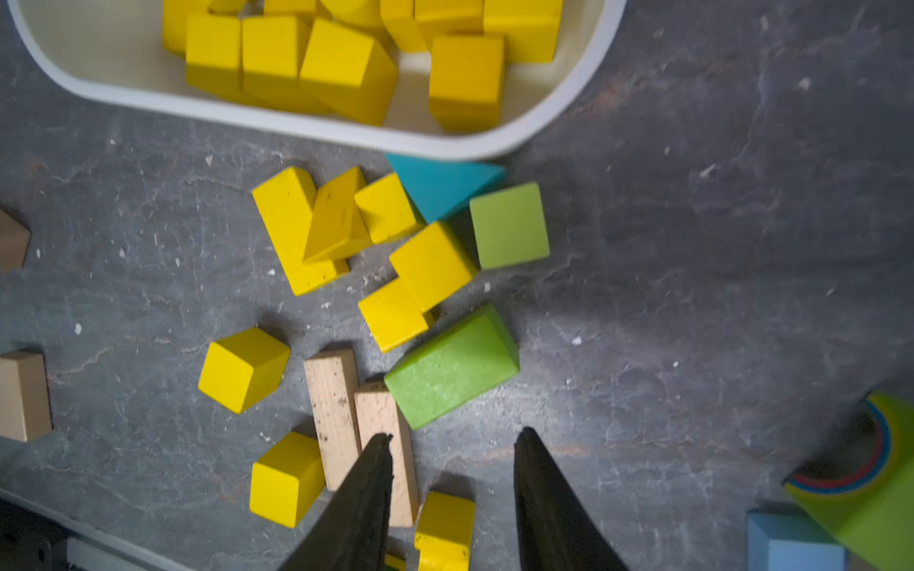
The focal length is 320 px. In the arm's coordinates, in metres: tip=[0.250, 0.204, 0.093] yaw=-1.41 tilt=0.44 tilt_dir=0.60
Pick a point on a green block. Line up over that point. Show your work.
Green block: at (471, 358)
Where the gripper would land: (474, 384)
Offset right in the image: about -0.001 m
Offset up in the image: about 0.011 m
Image right, in the arm's axes = (cos(yaw), sin(yaw)) = (cos(-1.41), sin(-1.41)) = (0.160, -0.987)
Image up, in the arm's axes = (-sin(yaw), cos(yaw)) = (0.987, 0.160)
Move = offset right * image right + offset up * image up = -0.001 * (0.160, -0.987) + 0.011 * (0.987, 0.160) = (0.011, 0.003) m
Target = tip + move = (0.250, 0.204) + (0.011, 0.003) = (0.261, 0.207) m
Distance to move = sqrt(0.011^2 + 0.003^2) = 0.011 m
Lined up to begin with (within 0.02 m)? 0.011 < 0.02, so yes
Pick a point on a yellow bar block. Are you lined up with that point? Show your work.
Yellow bar block: at (350, 72)
Where the gripper would land: (474, 384)
Offset right in the image: about -0.055 m
Offset up in the image: about 0.131 m
Image right, in the arm's axes = (cos(yaw), sin(yaw)) = (cos(-1.41), sin(-1.41)) = (0.160, -0.987)
Image up, in the arm's axes = (-sin(yaw), cos(yaw)) = (0.987, 0.160)
Move = offset right * image right + offset up * image up = -0.055 * (0.160, -0.987) + 0.131 * (0.987, 0.160) = (0.120, 0.075) m
Target = tip + move = (0.250, 0.204) + (0.120, 0.075) = (0.370, 0.279) m
Distance to move = sqrt(0.120^2 + 0.075^2) = 0.142 m
Lined up (within 0.02 m)? 0.142 >= 0.02, so no
